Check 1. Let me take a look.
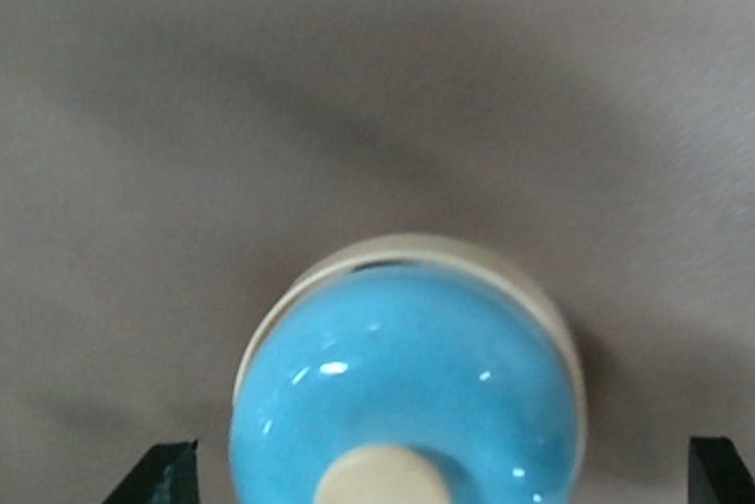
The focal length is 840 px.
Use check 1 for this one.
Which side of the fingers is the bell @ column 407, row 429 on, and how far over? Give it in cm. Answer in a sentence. With respect to the gripper tips, the lateral displacement of the bell @ column 407, row 429 is 0.3 cm left.
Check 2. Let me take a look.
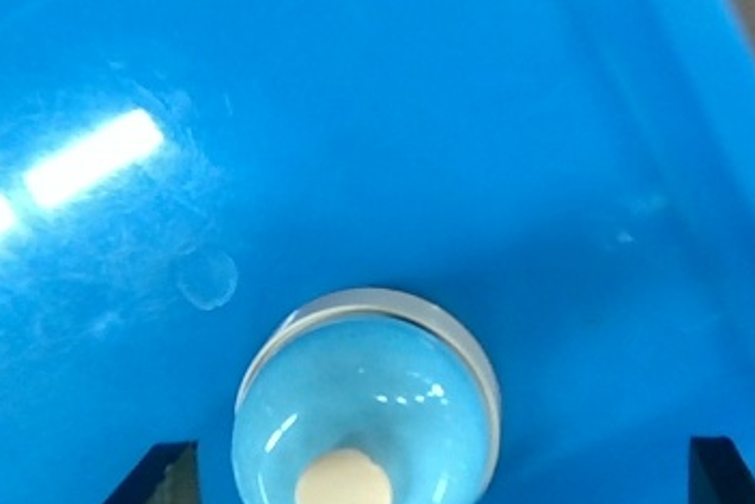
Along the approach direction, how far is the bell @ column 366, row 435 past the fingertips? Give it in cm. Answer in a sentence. Along where the gripper points, the separation between its tips and the bell @ column 366, row 435 is 1.5 cm.
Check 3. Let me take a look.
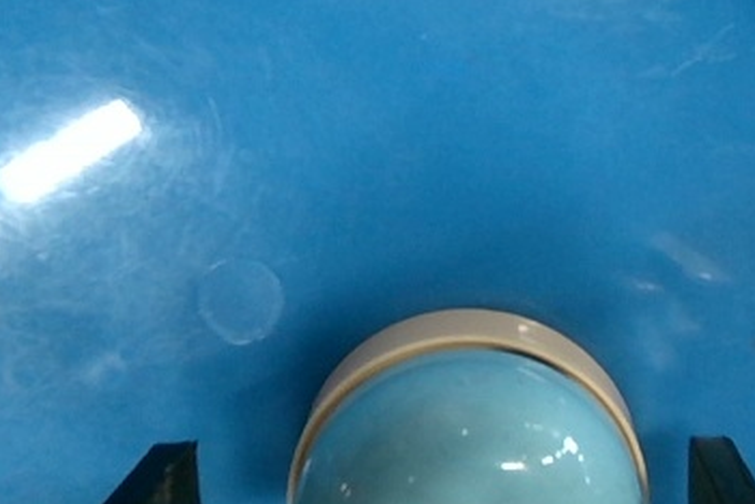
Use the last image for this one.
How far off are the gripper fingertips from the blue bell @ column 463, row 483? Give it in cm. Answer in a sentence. The straight-line distance between the gripper tips and the blue bell @ column 463, row 483 is 4.2 cm.
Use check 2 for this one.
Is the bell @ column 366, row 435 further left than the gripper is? yes
